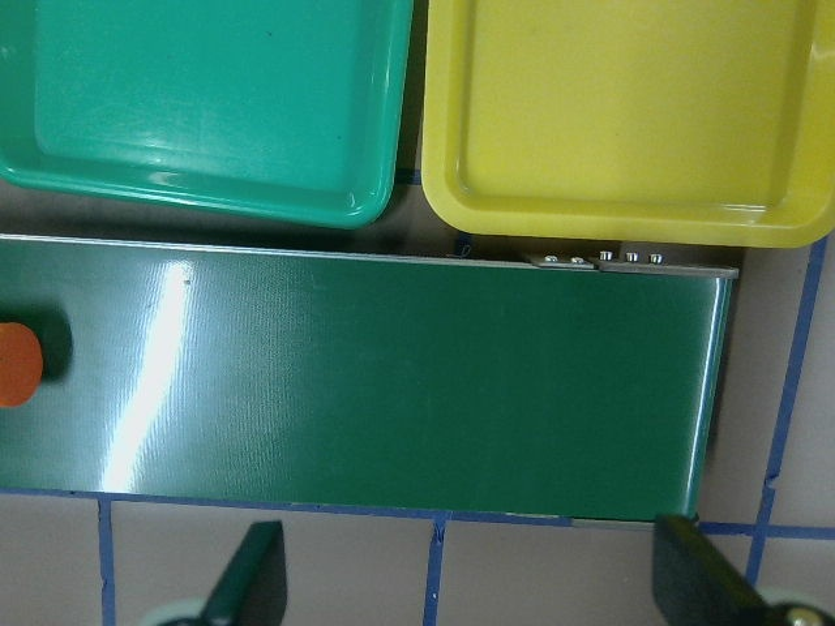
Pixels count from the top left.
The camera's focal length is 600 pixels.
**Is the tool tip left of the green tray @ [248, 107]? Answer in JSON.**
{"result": false}

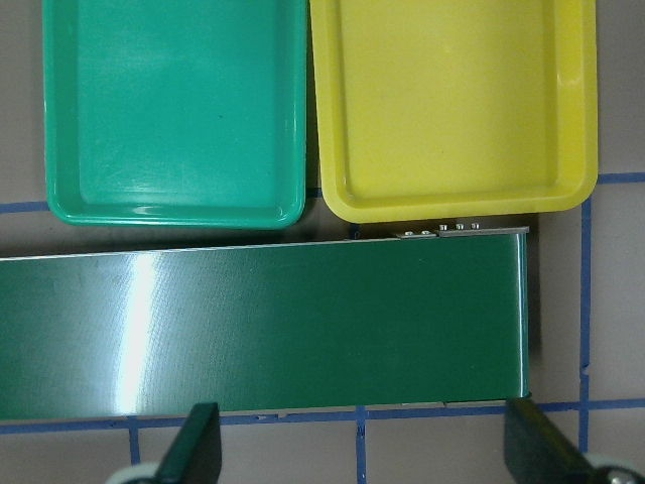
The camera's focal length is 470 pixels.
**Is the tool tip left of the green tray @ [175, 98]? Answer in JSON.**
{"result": false}

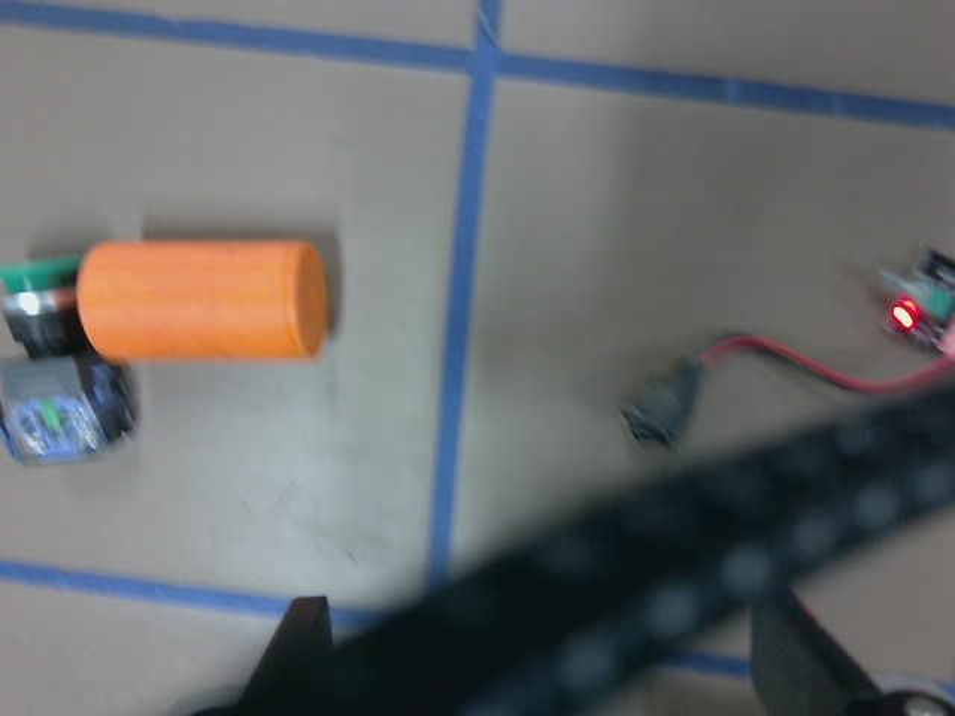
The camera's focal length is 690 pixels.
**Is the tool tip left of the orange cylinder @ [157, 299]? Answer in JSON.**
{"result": false}

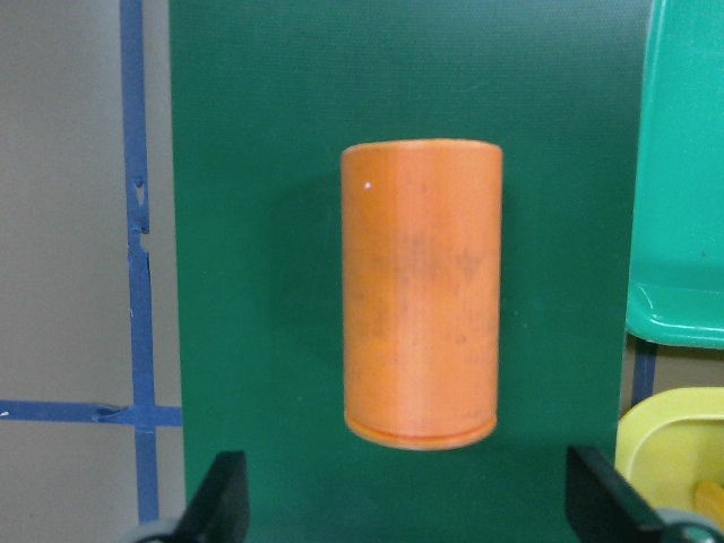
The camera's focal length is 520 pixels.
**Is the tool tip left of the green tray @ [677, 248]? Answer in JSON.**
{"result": true}

